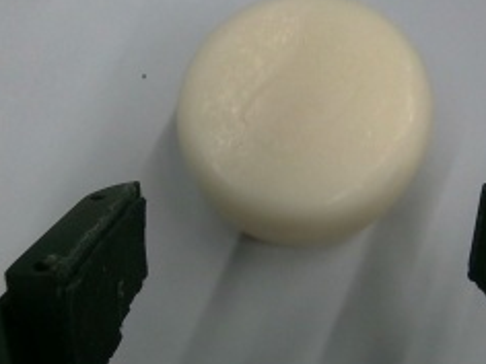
The breadth of the round white soap bar at (303, 118) is about six centimetres.
